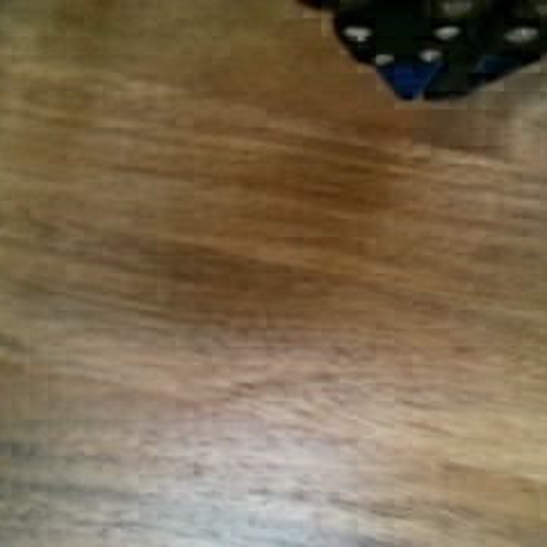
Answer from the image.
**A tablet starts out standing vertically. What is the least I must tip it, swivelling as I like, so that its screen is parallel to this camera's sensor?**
approx. 80°

